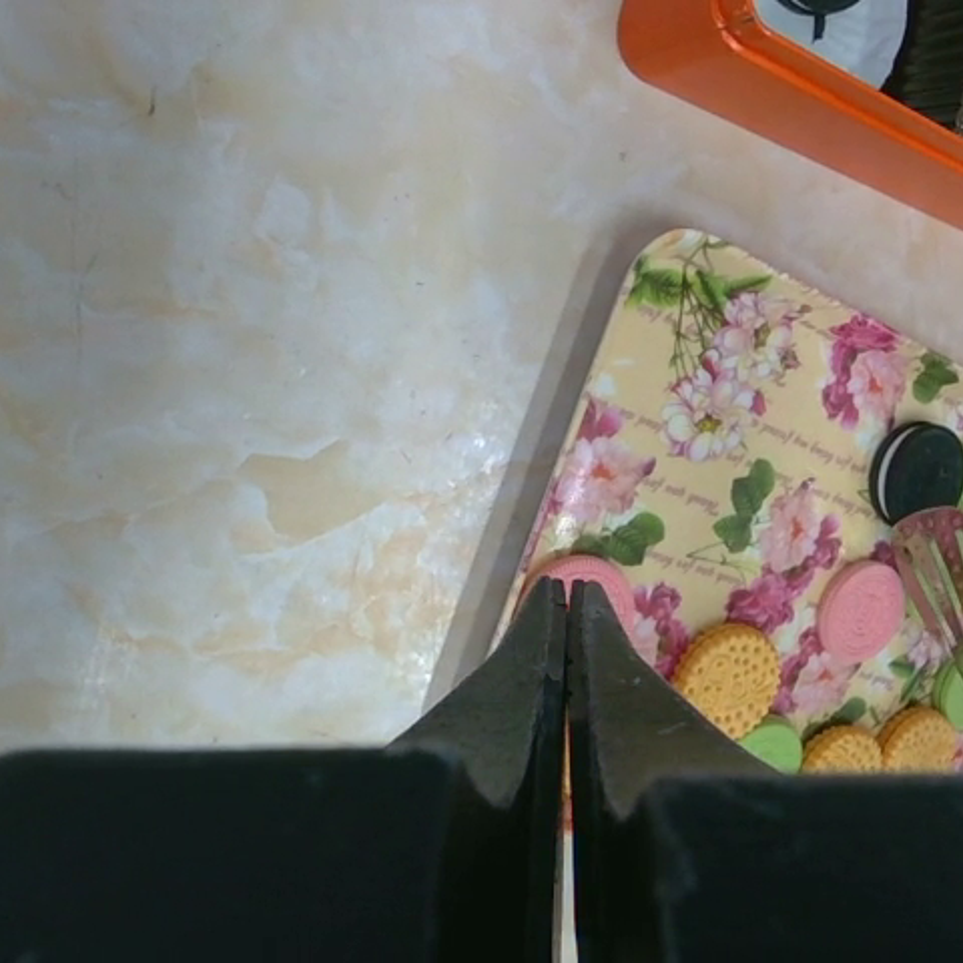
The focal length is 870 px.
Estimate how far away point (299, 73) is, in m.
0.231
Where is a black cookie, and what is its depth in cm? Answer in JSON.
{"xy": [917, 476], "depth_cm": 35.4}
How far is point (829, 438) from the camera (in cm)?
34.2
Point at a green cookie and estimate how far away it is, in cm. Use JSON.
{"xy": [775, 733], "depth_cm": 35.7}
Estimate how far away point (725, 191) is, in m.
0.299
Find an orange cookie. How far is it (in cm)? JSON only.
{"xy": [727, 667], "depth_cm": 33.1}
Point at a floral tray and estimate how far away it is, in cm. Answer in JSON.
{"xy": [751, 386], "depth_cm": 31.9}
